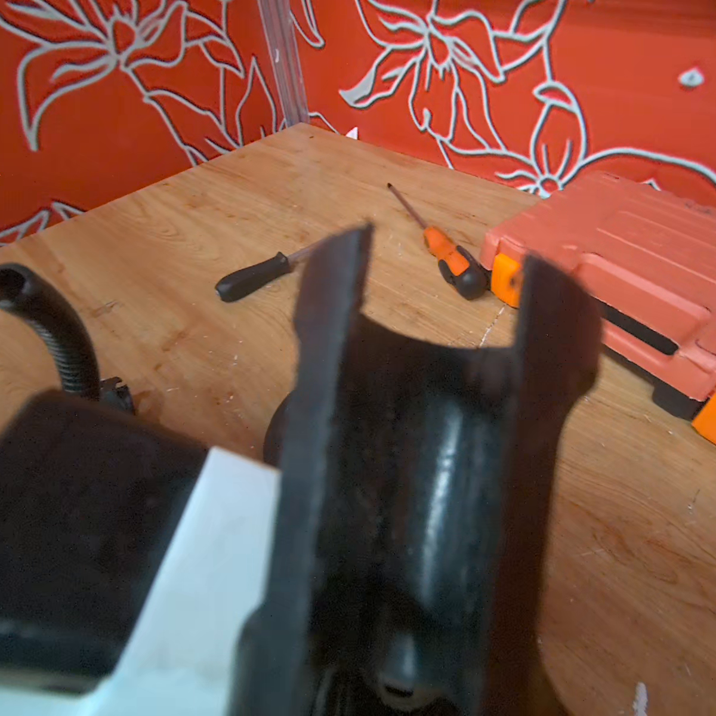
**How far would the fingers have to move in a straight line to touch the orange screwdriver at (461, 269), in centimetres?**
30.6 centimeters

